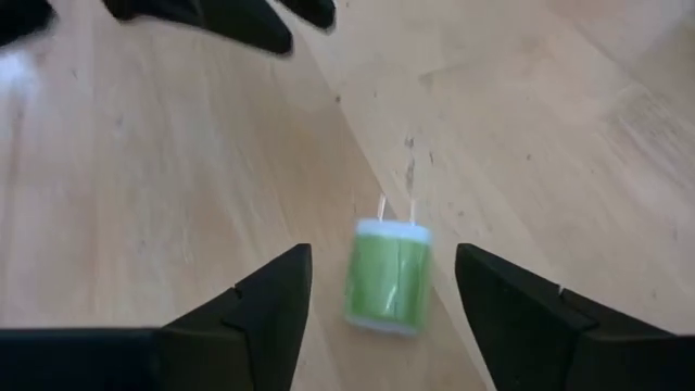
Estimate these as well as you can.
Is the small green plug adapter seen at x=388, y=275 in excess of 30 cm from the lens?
No
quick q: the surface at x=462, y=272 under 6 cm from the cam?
No
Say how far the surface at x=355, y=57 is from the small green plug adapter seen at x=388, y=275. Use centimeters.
14.9 cm
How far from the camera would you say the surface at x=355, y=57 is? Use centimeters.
21.3 cm
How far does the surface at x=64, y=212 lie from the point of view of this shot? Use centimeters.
18.7 cm
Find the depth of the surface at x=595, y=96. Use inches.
6.9 in
